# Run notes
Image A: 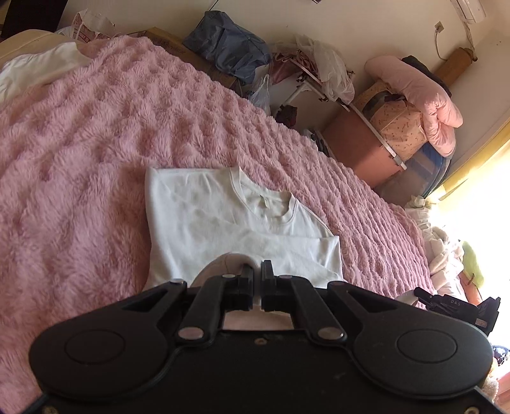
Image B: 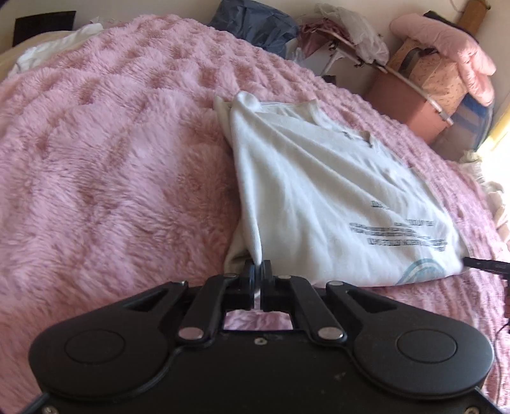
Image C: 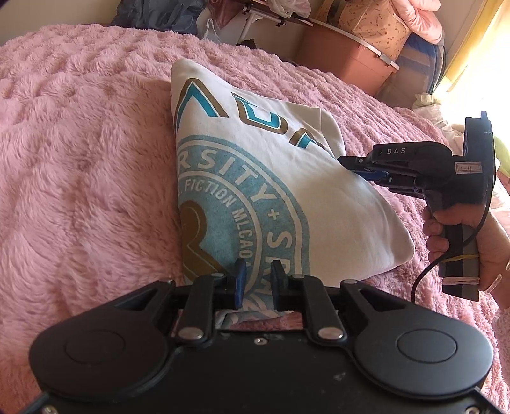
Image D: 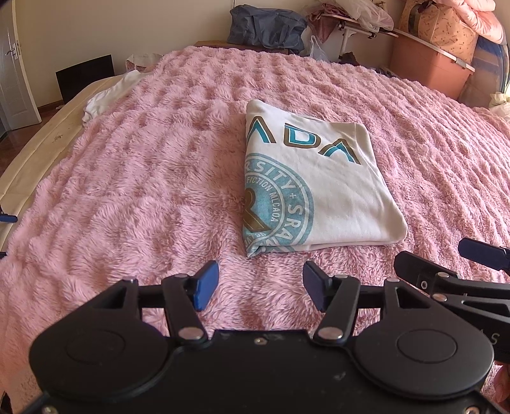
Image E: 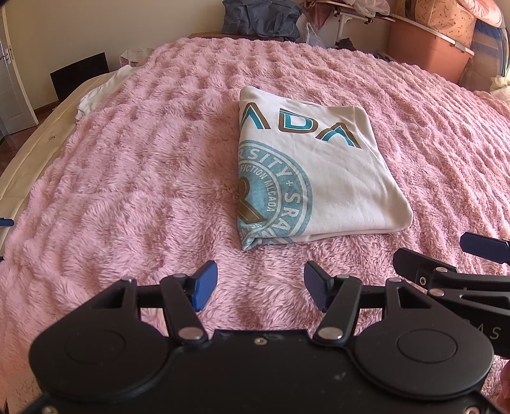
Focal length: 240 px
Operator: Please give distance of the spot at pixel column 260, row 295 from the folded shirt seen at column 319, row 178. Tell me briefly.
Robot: 6.9 inches
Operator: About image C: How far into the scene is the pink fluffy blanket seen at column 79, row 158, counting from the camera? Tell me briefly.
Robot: 6.6 inches or so.
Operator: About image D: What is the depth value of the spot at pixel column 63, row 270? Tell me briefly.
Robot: Its depth is about 9.4 inches.
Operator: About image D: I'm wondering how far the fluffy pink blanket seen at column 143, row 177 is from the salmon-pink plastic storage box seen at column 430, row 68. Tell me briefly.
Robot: About 65.5 inches apart.
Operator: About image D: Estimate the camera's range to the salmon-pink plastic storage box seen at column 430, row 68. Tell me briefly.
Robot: Roughly 40.7 inches from the viewpoint.
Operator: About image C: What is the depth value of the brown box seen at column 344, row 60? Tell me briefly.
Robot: 43.4 inches.
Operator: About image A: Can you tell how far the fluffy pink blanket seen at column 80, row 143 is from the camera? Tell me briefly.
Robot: Looks like 11.2 inches.
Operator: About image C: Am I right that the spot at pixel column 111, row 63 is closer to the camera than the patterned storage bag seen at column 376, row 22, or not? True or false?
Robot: True
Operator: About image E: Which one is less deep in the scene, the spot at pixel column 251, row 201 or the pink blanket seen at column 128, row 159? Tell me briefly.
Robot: Looks like the spot at pixel column 251, row 201.
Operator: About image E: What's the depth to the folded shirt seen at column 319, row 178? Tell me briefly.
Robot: 12.7 inches from the camera.
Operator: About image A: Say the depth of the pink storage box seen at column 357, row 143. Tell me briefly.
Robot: The pink storage box seen at column 357, row 143 sits about 60.2 inches away.
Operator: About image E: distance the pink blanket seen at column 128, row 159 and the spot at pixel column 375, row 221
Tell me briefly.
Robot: Best guess: 16.2 inches.
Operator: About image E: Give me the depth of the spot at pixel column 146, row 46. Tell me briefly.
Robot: Somewhere near 56.1 inches.
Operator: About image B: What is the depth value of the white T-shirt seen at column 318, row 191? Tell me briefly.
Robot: That's 9.0 inches.
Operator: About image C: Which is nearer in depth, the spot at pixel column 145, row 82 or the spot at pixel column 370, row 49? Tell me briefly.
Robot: The closer one is the spot at pixel column 145, row 82.
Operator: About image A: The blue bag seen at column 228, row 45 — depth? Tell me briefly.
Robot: It's roughly 46.2 inches from the lens.
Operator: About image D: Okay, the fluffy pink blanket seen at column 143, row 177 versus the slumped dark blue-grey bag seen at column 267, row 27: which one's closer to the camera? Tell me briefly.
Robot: It's the fluffy pink blanket.
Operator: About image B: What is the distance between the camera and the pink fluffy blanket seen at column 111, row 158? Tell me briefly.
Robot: That's 6.4 inches.
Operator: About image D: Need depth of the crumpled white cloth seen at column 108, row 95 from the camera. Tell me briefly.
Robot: The depth is 26.2 inches.
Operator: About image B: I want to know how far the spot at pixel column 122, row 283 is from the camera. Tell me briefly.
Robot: Roughly 4.6 inches from the viewpoint.
